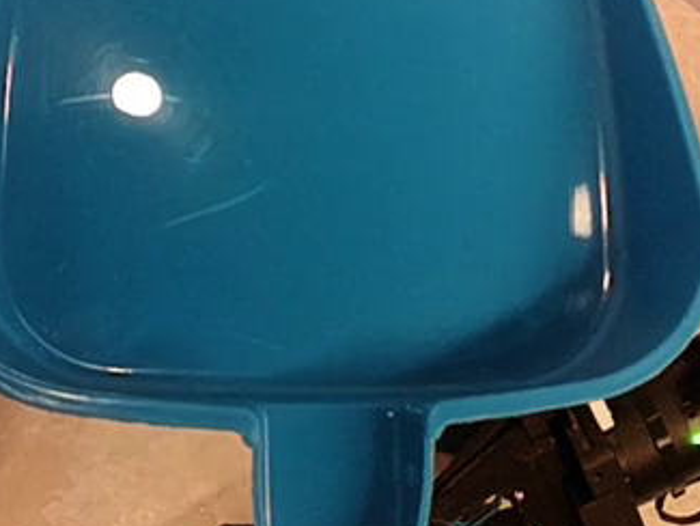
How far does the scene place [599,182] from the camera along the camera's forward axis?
122 mm

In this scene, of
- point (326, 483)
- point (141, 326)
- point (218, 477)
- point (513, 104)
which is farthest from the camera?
point (218, 477)

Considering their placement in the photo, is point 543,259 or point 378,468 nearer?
point 378,468

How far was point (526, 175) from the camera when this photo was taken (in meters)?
0.121

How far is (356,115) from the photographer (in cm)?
11.8

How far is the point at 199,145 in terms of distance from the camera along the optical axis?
0.368ft

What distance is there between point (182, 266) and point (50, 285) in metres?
0.019

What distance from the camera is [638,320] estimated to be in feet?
0.354

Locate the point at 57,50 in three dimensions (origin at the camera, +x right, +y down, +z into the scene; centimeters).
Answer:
(-4.7, -3.3, 11.2)

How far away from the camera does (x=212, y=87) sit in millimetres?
115

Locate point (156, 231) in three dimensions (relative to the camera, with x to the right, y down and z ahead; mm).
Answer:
(-28, -4, 107)

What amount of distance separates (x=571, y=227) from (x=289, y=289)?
0.046 meters

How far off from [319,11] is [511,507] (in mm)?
230

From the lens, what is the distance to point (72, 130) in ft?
0.358

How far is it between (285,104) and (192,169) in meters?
0.018

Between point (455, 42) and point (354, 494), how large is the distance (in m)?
0.078

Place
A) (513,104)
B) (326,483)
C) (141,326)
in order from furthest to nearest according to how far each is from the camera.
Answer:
(513,104) > (141,326) > (326,483)

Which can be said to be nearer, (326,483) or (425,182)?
(326,483)

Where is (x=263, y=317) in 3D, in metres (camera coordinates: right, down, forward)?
(-0.012, 0.008, 0.107)

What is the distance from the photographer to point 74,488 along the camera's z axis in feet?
1.315

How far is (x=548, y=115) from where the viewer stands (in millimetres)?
124

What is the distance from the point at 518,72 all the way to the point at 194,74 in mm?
54

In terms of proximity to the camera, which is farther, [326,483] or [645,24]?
[645,24]
